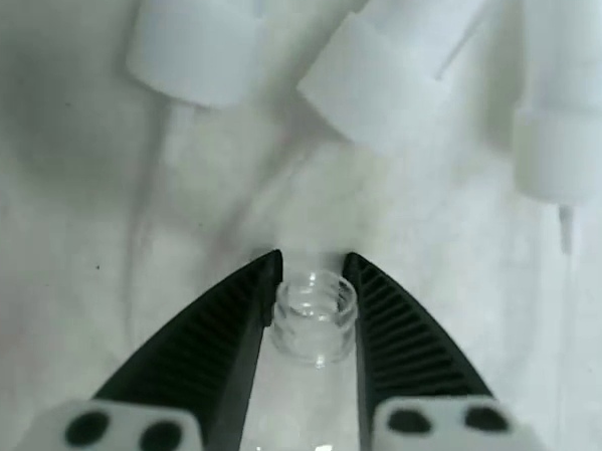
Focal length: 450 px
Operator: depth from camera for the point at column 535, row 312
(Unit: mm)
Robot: 134mm
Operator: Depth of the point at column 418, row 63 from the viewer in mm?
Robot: 95mm
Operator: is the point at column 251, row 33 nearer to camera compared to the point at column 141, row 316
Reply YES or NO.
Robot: YES
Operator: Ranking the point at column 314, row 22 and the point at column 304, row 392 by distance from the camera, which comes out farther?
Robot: The point at column 304, row 392
